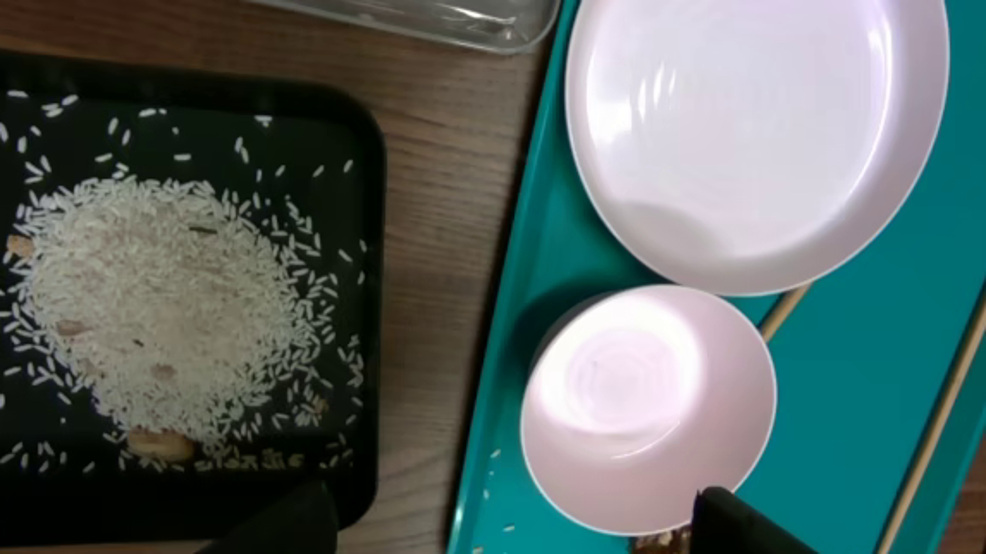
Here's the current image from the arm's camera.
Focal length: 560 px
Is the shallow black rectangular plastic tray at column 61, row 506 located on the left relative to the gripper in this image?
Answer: yes
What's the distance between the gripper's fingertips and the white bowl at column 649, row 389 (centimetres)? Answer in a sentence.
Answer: The white bowl at column 649, row 389 is located 21.0 centimetres from the end effector's fingertips.
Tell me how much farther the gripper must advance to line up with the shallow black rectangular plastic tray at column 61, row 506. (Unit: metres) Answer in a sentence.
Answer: The fingertips would draw even with the shallow black rectangular plastic tray at column 61, row 506 after a forward move of 0.112 metres.
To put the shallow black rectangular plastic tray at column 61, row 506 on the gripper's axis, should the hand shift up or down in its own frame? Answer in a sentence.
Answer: To aim directly at the shallow black rectangular plastic tray at column 61, row 506, the end effector must shift, in its own frame, down.
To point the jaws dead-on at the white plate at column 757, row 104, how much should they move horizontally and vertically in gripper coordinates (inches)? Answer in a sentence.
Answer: The alignment correction needed for the white plate at column 757, row 104 in the tool frame is 4.6 inches right and 1.7 inches up.
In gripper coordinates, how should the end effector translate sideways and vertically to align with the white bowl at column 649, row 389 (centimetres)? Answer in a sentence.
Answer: The in-plane displacement from the gripper axis to the white bowl at column 649, row 389 amounts to 7.0 centimetres right and 9.4 centimetres down.
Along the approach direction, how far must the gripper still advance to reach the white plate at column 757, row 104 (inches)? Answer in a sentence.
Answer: To be level with the white plate at column 757, row 104, the gripper must still advance 8.4 inches.
